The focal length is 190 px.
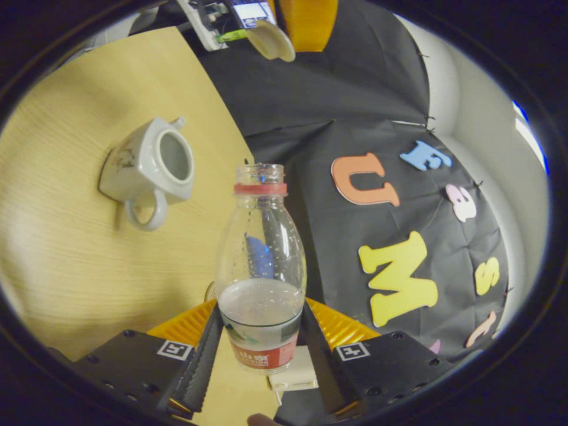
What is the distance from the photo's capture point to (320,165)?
89.6cm

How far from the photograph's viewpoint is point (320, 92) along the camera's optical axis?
0.84 metres

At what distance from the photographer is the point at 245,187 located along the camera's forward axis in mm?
102

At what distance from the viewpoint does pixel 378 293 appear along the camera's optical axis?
58.2 centimetres

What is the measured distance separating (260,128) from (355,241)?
84.6 centimetres

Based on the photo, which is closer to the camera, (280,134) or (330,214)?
(330,214)

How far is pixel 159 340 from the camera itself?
55 mm

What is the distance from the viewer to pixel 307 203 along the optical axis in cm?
79.2

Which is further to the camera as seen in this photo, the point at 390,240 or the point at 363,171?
the point at 363,171

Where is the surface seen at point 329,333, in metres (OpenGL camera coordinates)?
(0.027, -0.075, -0.083)

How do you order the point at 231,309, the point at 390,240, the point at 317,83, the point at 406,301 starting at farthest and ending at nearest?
1. the point at 317,83
2. the point at 390,240
3. the point at 406,301
4. the point at 231,309

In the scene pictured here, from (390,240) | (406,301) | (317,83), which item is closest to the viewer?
(406,301)

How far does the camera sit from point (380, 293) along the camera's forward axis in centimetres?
58.1

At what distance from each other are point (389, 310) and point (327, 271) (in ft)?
1.03

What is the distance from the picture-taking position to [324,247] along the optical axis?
0.69m

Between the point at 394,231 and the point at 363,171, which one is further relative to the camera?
the point at 363,171

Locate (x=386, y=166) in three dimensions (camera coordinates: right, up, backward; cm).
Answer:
(56.7, 28.9, -91.2)

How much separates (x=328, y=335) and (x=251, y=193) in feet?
0.32

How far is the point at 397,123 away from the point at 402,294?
4.339 feet

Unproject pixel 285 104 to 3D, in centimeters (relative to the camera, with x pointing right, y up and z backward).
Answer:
(2.4, 67.6, -88.7)

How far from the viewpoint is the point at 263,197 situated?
4.09 inches

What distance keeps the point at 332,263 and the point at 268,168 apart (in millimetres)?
631

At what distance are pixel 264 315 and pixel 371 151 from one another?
111.8 centimetres
